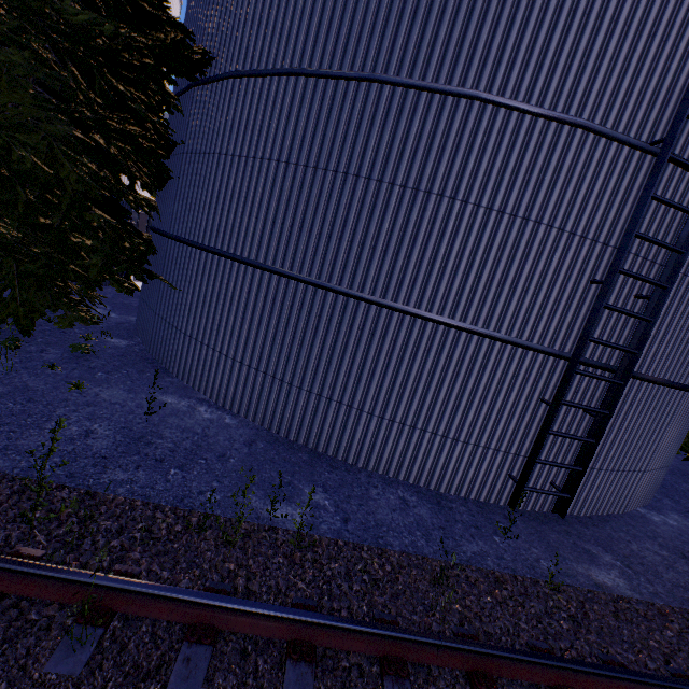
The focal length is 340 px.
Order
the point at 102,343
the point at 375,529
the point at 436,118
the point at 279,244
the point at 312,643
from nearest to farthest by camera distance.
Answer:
1. the point at 312,643
2. the point at 375,529
3. the point at 436,118
4. the point at 279,244
5. the point at 102,343

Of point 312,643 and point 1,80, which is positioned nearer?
point 312,643

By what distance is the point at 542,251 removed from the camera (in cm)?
509

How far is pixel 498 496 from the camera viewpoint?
599cm

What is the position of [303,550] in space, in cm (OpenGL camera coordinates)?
(-45, -226, -377)

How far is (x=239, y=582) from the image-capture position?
10.2 ft

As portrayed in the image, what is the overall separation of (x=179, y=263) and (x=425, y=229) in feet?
17.2

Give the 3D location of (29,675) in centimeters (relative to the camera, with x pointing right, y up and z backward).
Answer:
(-198, -208, -217)

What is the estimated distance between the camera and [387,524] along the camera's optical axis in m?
4.70

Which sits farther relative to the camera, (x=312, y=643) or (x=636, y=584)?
(x=636, y=584)

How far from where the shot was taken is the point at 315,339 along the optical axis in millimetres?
5809

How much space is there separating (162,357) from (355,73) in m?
6.65

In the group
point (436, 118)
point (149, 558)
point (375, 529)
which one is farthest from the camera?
point (436, 118)

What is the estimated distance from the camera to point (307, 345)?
19.2 ft

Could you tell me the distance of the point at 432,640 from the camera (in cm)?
289

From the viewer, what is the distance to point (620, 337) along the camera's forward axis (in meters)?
5.56

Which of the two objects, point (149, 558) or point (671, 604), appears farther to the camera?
point (671, 604)

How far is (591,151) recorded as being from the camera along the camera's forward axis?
4820 mm

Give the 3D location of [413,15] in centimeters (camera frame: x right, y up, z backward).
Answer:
(97, 461, -483)

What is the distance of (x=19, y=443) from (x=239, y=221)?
451 centimetres

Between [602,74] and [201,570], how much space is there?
7543 mm

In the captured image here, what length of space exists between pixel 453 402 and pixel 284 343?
3.00m

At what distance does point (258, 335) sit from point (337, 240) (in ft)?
7.17
